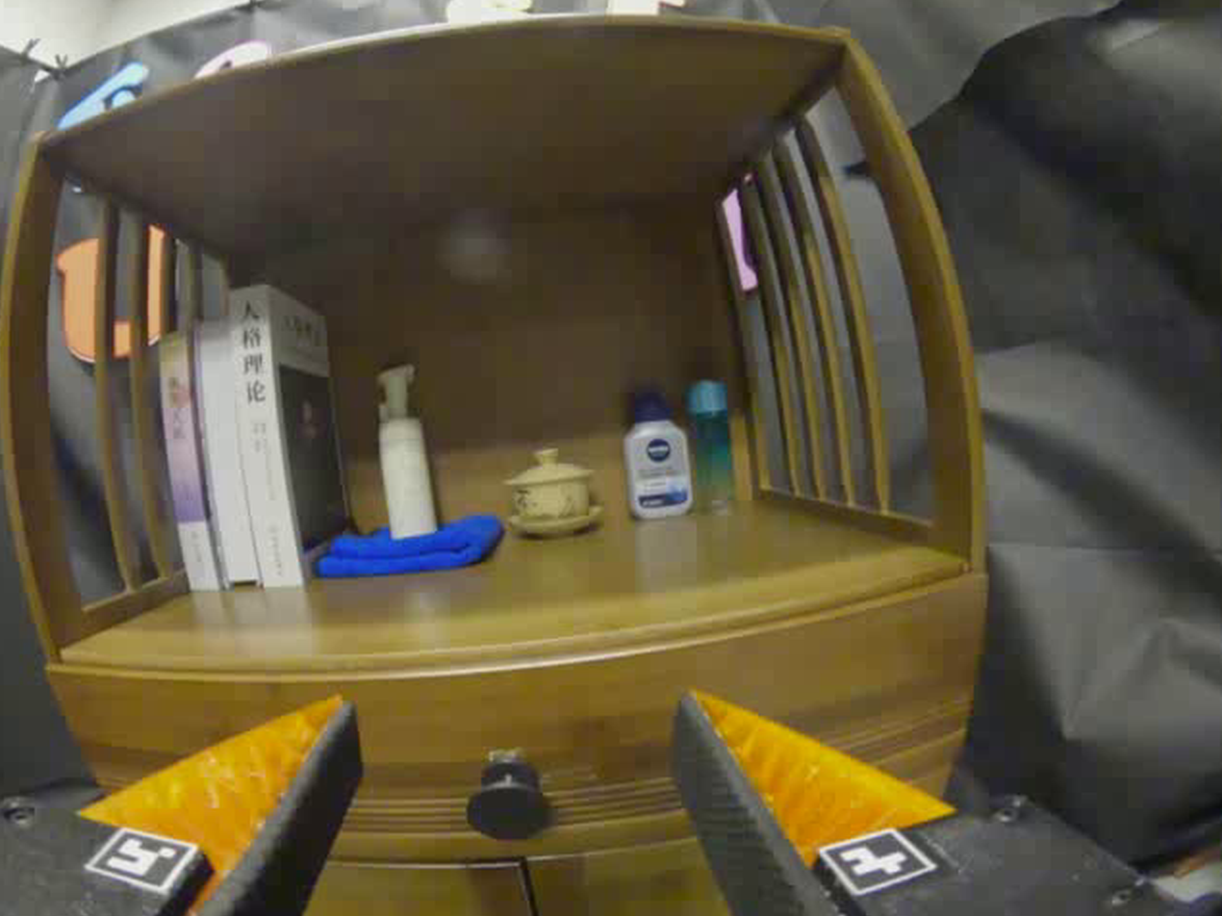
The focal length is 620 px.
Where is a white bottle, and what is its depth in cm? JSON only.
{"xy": [397, 437], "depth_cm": 61.0}
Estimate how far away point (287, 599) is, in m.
0.44
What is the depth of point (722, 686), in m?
0.28
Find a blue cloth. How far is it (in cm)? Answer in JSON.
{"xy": [362, 557], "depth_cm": 51.8}
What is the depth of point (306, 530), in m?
0.52
